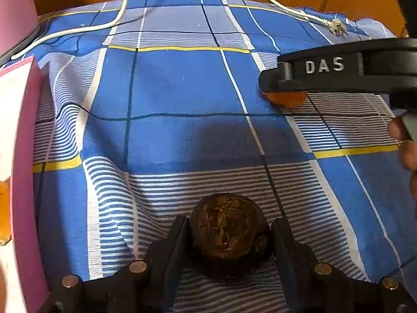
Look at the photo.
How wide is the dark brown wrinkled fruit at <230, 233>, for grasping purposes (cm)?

4 cm

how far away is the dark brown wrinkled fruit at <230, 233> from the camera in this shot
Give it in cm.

11 cm

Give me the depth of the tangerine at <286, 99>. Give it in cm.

19 cm

